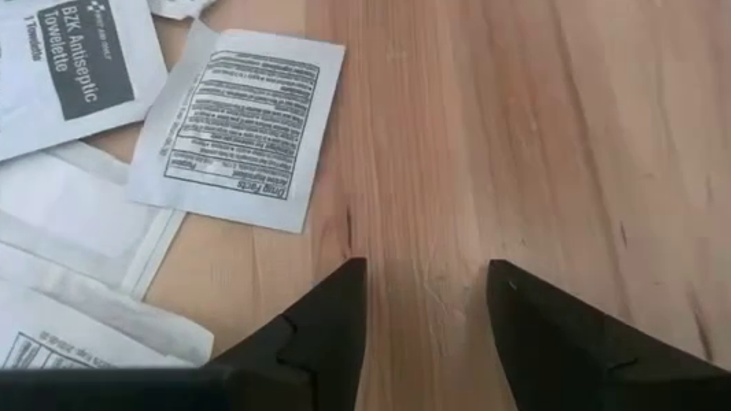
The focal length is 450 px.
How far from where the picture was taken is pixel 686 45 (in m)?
0.114

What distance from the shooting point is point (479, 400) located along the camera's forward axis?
9.9 centimetres

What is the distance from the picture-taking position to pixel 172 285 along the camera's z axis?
0.114 metres

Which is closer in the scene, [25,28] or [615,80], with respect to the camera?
[615,80]

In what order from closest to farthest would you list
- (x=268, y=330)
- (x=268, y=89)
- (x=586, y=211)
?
(x=268, y=330), (x=586, y=211), (x=268, y=89)

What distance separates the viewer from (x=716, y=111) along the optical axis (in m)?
0.109

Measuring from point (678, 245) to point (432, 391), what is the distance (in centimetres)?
6.7

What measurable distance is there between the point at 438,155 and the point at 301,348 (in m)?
0.065

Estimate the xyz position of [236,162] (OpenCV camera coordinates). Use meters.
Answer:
(-0.034, -0.011, 0.121)

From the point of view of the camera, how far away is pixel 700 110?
0.109m

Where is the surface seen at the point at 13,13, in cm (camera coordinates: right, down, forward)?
(-10.5, -5.8, 14.0)

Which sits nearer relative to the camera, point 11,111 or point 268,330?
point 268,330

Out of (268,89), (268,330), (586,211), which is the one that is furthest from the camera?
(268,89)

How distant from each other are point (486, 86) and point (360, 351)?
7.4cm

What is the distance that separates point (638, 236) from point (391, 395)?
0.069 metres

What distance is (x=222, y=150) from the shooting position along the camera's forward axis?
4.81 inches

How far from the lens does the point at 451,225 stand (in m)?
0.109

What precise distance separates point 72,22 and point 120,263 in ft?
0.250

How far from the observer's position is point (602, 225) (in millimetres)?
104

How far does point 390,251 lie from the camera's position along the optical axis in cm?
11.0

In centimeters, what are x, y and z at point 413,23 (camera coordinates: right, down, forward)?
(1.4, -5.2, 12.7)

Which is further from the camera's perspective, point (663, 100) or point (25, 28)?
point (25, 28)

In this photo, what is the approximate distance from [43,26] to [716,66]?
0.191 m
